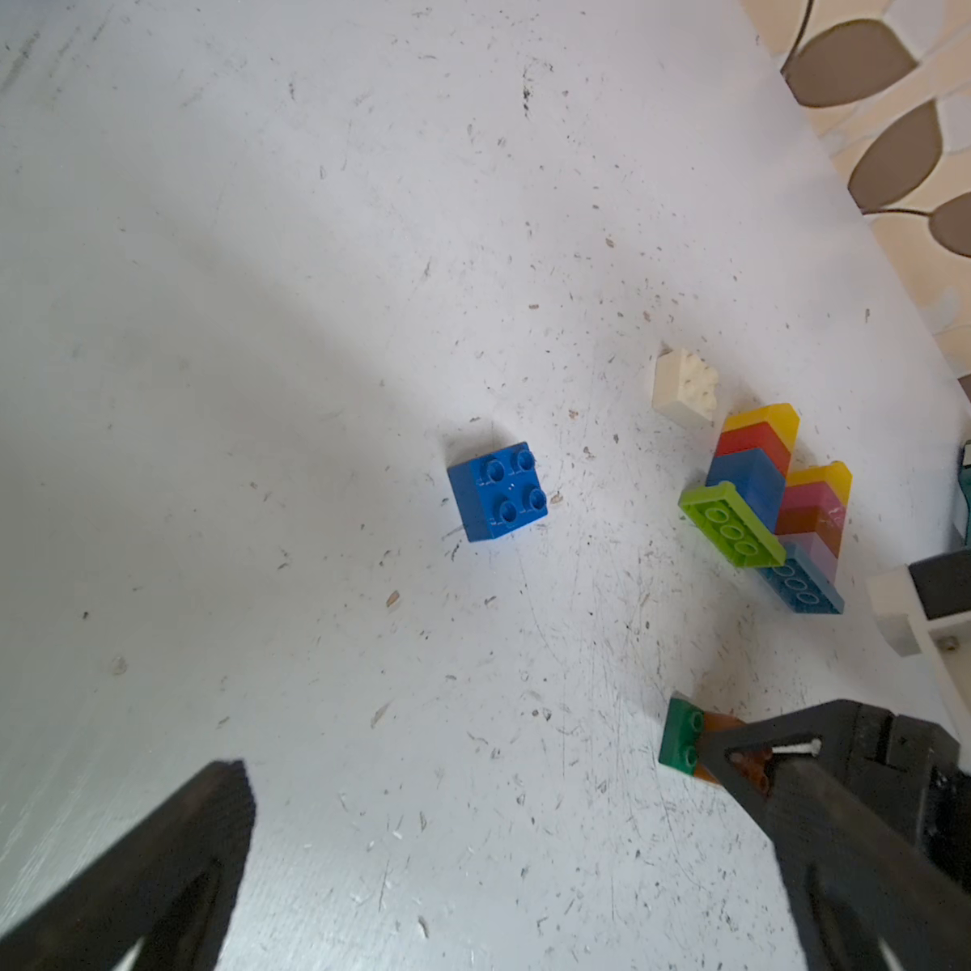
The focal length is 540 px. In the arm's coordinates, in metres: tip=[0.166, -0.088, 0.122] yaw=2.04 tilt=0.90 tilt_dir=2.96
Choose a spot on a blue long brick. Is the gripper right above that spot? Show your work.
Blue long brick: at (800, 587)
Going straight down, the gripper lands at: (307, 701)
Error right in the picture ≈ 0.300 m
Error up in the picture ≈ 0.039 m
Picture right, in the arm's axes = (cos(yaw), sin(yaw)) = (cos(2.04), sin(2.04)) = (-0.452, 0.892)
Picture up, in the arm's axes = (-sin(yaw), cos(yaw)) = (-0.892, -0.452)
Move = error right * picture right + error up * picture up = 0.300 * (-0.452, 0.892) + 0.039 * (-0.892, -0.452) = (-0.170, 0.250) m
New position = tip + move = (0.166, -0.088) + (-0.170, 0.250) = (-0.004, 0.162) m
Length of the move = sqrt((-0.170)^2 + 0.250^2) = 0.302 m
Lined up (within 0.02 m)? 0.302 >= 0.02, so no
